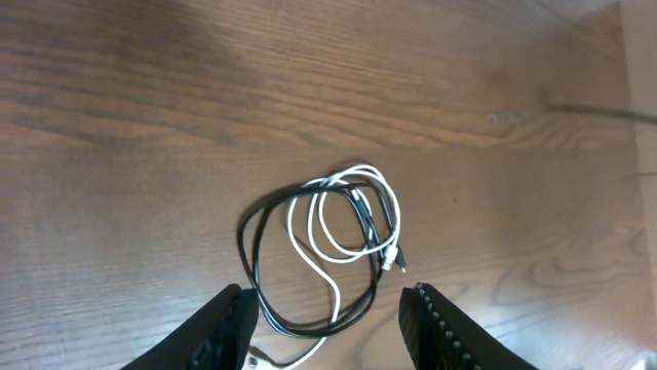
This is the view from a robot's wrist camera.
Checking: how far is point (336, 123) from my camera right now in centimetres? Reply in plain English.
The depth of point (336, 123) is 34.9 centimetres.

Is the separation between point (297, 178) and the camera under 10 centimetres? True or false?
false

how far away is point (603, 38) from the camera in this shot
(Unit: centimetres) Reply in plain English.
In camera coordinates, point (603, 38) has a depth of 71.4 centimetres.

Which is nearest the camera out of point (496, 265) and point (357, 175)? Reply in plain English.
Depth-wise, of point (496, 265) and point (357, 175), the nearer is point (357, 175).

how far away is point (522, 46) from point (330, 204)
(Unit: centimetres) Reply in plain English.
distance from point (330, 204) to point (522, 46) is roughly 45.2 centimetres

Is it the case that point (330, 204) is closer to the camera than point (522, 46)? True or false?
true

